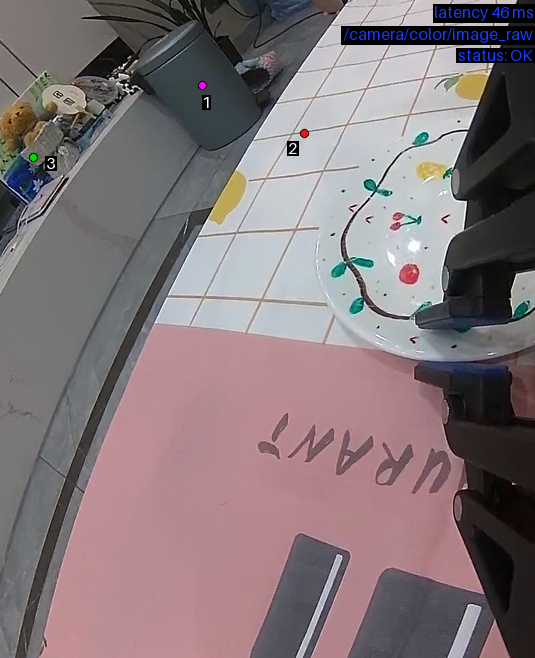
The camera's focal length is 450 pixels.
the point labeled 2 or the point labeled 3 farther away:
The point labeled 3
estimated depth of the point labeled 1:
1185 mm
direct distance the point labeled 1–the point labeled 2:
1069 mm
